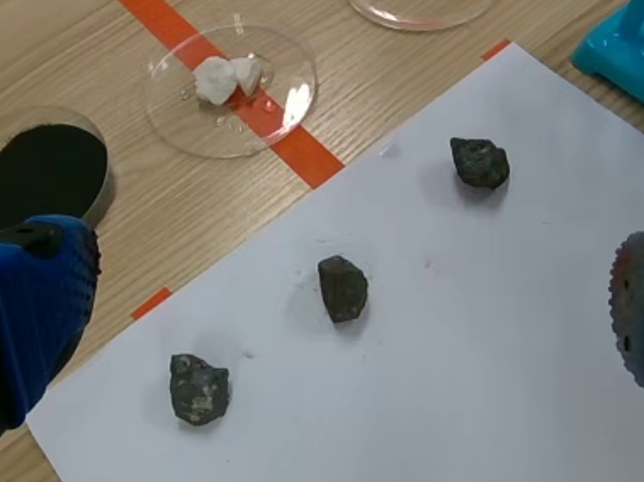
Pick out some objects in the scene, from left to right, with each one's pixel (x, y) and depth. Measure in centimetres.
- dark rock: [199, 391], 25.8 cm
- white stone: [216, 80], 33.8 cm
- white stone: [247, 70], 34.0 cm
- clear petri dish: [288, 89], 34.7 cm
- dark rock: [344, 287], 27.1 cm
- dark rock: [480, 163], 29.3 cm

